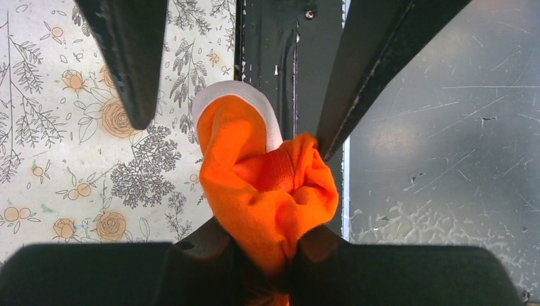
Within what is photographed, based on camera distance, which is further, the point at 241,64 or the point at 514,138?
the point at 514,138

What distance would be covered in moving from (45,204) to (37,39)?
6.05 inches

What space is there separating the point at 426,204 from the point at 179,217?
299 mm

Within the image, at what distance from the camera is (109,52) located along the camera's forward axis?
0.083 m

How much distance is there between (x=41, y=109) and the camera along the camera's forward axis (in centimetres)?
25.2

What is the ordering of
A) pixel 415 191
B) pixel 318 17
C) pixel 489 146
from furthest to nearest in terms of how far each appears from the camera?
pixel 489 146, pixel 415 191, pixel 318 17

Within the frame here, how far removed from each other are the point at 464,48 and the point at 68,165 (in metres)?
0.492

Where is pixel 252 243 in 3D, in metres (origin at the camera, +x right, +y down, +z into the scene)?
(-0.006, 0.026, 0.080)

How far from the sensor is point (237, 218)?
82mm

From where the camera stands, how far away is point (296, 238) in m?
0.080

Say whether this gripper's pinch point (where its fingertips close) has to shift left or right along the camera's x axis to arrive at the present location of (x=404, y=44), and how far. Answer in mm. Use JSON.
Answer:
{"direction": "right", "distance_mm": 40}

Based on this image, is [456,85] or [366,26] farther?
[456,85]

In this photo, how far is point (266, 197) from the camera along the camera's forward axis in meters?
0.086

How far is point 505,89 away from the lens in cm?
38.3

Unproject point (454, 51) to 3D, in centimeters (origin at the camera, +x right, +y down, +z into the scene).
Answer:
(24.6, -14.0, 36.3)

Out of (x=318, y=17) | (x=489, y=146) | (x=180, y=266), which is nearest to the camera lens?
(x=180, y=266)

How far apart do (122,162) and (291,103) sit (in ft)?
0.607

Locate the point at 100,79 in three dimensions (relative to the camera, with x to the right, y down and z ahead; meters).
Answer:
(-0.167, -0.074, 0.264)

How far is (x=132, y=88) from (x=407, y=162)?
0.331 m

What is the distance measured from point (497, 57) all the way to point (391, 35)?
43.1 cm

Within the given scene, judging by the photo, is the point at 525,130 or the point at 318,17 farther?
the point at 525,130

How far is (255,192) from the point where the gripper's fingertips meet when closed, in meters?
0.059

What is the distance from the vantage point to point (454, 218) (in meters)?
0.356

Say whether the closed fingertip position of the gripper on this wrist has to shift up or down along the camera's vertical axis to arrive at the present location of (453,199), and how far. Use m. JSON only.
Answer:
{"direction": "down", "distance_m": 0.039}

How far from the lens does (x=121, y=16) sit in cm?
7.7

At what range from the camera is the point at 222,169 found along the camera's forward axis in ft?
0.318

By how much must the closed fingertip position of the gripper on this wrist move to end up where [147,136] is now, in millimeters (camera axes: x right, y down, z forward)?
(-122, -38, 124)
